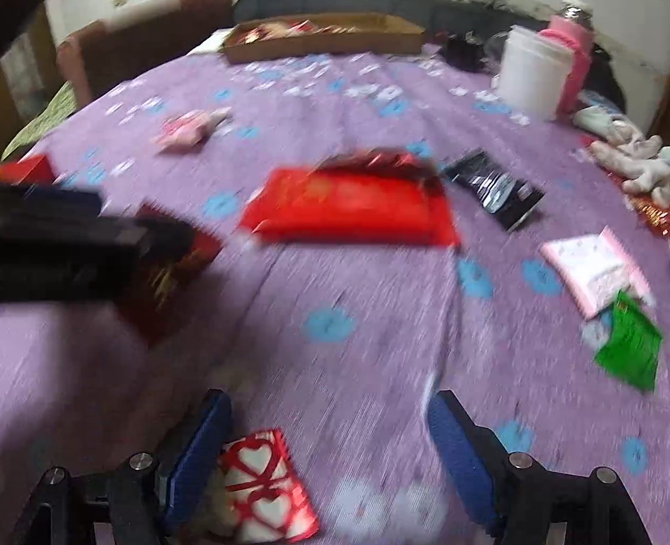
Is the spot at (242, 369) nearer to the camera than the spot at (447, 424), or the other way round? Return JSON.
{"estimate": "spot at (447, 424)"}

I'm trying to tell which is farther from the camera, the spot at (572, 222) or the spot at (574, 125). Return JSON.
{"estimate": "spot at (574, 125)"}

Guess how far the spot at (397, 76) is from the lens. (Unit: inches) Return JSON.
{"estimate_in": 13.5}

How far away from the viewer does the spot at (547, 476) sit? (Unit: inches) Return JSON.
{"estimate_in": 2.3}

